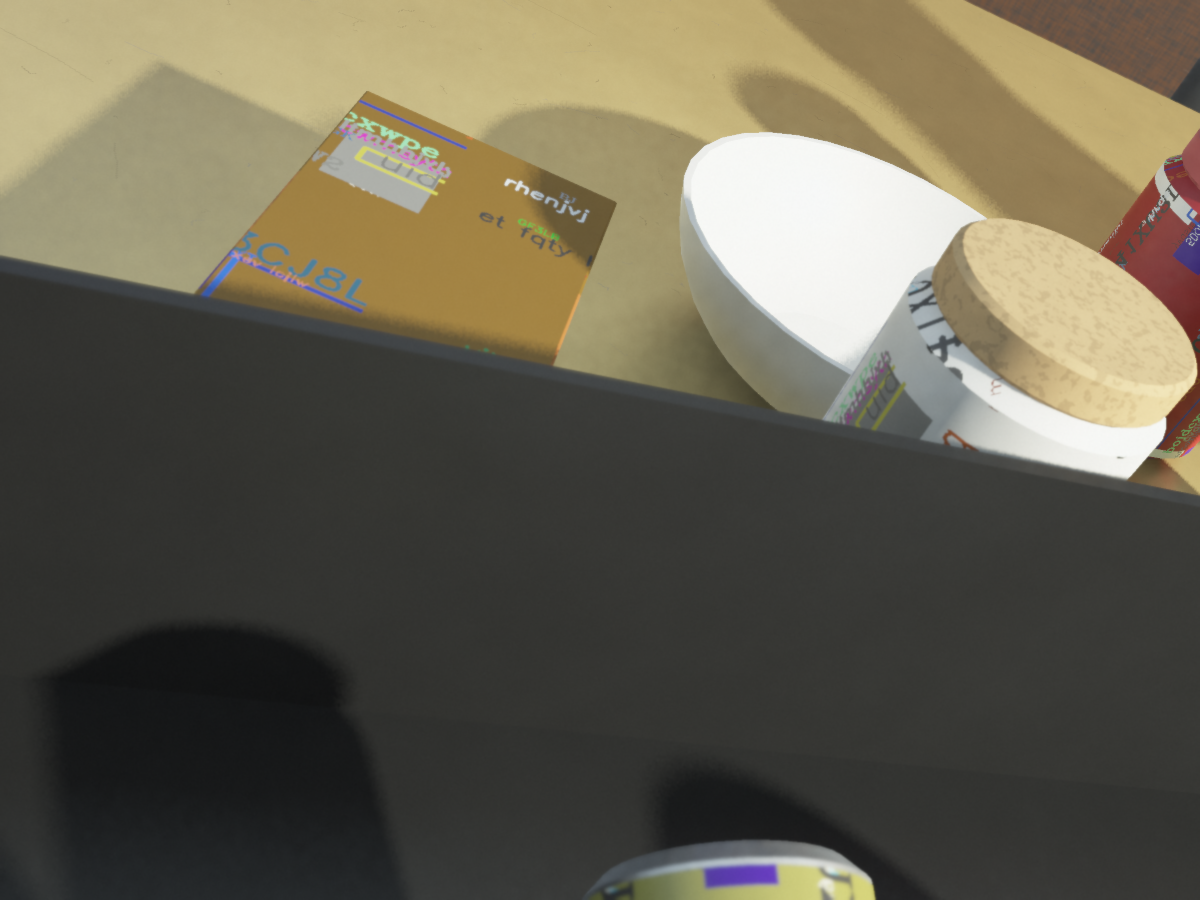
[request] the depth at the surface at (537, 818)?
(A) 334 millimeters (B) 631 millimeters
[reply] A
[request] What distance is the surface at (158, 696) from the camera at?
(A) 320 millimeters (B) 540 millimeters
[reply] A
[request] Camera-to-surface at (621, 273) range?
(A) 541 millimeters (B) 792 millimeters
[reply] A
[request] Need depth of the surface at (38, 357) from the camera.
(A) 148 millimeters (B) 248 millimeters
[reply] B
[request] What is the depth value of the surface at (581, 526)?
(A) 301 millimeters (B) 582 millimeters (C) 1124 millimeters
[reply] A
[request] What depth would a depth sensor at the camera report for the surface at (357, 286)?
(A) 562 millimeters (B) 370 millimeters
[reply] B
